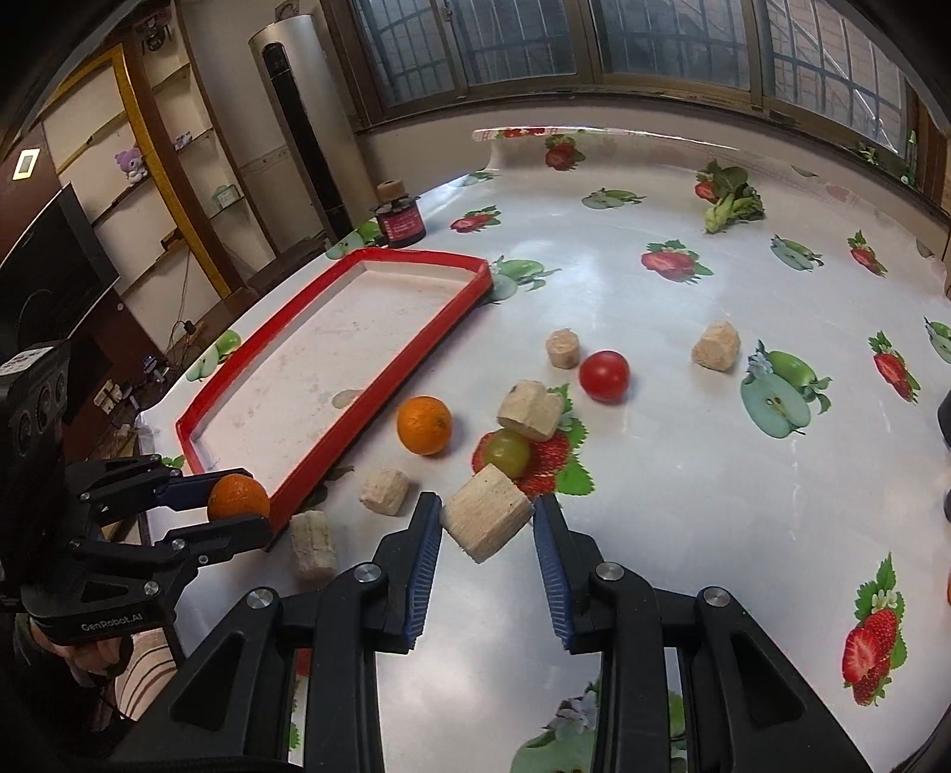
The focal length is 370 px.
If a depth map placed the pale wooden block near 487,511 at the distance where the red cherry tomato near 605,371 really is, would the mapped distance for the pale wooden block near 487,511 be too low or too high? too high
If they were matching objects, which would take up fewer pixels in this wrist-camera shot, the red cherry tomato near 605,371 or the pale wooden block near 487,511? the red cherry tomato
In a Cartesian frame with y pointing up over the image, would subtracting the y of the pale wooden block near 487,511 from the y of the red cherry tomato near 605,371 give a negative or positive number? positive
